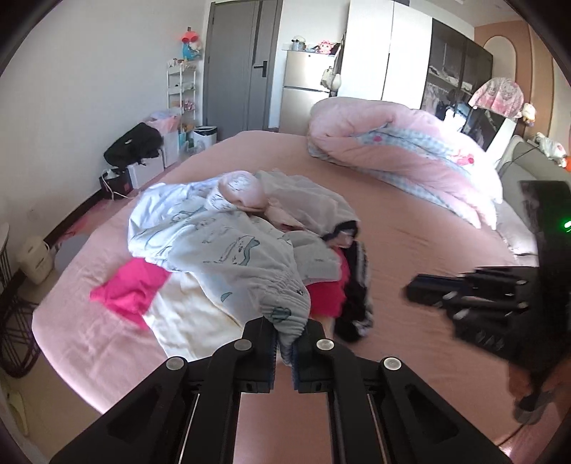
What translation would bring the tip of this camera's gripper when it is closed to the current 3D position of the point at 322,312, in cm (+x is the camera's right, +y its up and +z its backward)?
(5.6, -6.1, -16.3)

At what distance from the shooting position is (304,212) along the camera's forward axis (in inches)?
14.50

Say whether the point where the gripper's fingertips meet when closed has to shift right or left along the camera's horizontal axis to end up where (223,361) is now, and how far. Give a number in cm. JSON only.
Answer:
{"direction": "left", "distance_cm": 2.0}

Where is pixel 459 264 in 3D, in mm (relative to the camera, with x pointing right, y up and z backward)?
(505, -60, -480)

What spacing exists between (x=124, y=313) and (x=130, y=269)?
0.251 ft

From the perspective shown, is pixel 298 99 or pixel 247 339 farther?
pixel 298 99

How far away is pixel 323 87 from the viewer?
1.575 m

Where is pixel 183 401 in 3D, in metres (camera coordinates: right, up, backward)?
(-0.032, -0.051, -0.052)

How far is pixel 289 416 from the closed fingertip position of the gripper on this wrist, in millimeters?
197

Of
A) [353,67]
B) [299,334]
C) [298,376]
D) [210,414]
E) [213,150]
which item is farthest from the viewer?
[353,67]

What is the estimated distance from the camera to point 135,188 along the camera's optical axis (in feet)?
4.705

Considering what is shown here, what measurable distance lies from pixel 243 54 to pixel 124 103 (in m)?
1.414

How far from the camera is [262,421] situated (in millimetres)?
204

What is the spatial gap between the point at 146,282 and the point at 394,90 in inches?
83.15

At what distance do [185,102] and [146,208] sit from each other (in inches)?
86.24

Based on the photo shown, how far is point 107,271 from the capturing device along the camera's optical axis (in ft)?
1.074

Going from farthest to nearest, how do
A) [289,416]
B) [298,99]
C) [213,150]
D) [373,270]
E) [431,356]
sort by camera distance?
[298,99] → [213,150] → [373,270] → [431,356] → [289,416]

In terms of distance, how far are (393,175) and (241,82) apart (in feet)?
7.152

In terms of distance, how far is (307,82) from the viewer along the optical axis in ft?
5.266

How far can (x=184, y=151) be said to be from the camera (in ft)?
6.253

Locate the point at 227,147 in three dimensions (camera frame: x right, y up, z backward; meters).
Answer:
(-0.254, 0.441, -0.933)

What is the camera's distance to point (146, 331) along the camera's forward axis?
26.2cm

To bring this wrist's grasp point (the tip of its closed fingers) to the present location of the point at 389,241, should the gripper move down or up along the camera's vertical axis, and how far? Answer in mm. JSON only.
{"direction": "up", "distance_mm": 40}

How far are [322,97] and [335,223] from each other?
1801mm

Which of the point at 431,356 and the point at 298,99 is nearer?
the point at 431,356

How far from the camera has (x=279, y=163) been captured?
0.821m

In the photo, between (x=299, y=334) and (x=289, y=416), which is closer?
(x=299, y=334)
